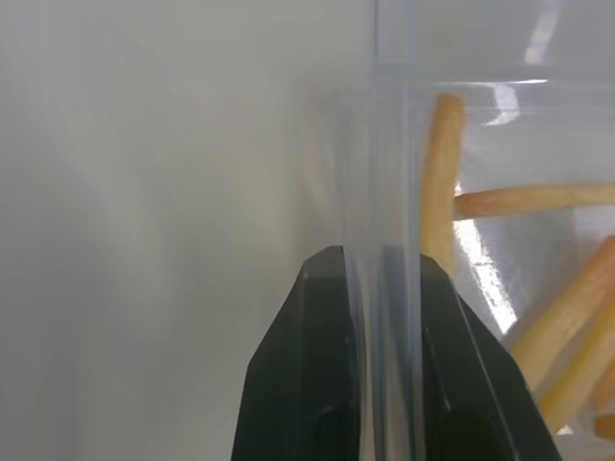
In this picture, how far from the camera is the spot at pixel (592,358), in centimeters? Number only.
12.2
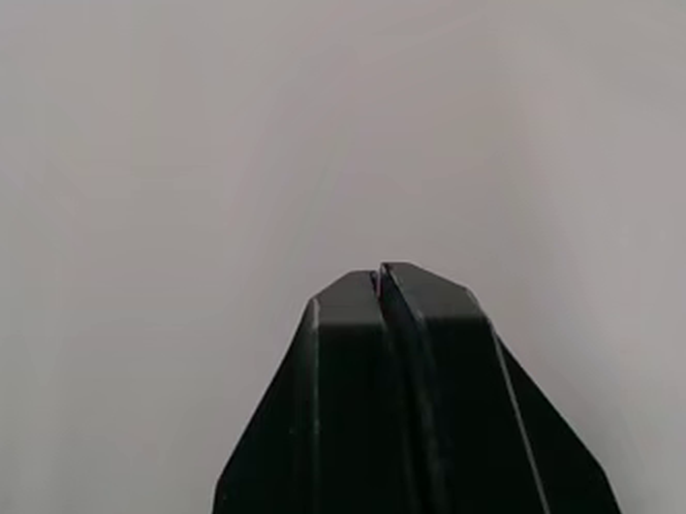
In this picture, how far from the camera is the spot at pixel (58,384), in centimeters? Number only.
16.2
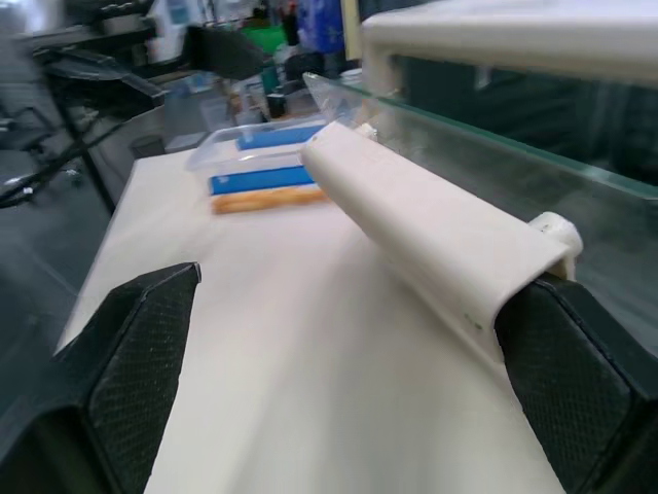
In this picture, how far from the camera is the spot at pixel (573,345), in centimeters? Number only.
6.5
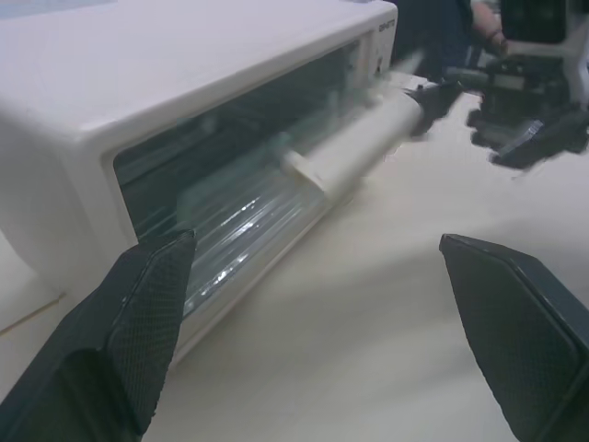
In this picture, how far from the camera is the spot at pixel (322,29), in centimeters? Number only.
24.3
